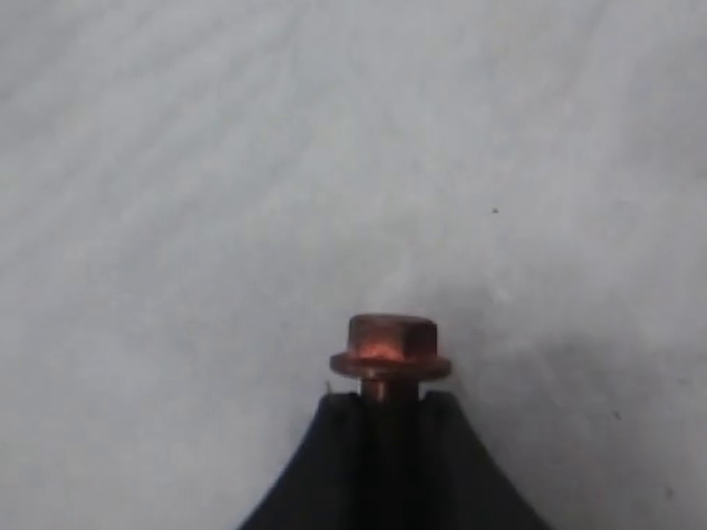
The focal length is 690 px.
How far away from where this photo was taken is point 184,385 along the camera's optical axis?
139 millimetres

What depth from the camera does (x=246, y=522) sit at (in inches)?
3.16

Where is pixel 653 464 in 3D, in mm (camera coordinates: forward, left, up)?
(126, -55, -36)

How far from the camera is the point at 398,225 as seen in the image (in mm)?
128

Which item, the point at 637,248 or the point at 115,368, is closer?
the point at 637,248

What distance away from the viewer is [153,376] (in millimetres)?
140

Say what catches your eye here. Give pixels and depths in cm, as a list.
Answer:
- copper bolt (390,344): 10.6 cm

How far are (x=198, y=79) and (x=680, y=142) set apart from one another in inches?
3.48

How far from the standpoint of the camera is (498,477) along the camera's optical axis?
0.293ft

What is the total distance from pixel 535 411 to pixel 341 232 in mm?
49

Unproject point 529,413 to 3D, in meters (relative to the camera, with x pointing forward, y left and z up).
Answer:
(0.129, -0.033, -0.028)

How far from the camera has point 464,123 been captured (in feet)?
0.403

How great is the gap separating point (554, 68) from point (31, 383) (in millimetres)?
119

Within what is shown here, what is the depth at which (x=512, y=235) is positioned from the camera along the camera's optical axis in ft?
0.408

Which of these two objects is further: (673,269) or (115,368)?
(115,368)

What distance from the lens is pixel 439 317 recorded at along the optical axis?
129 millimetres
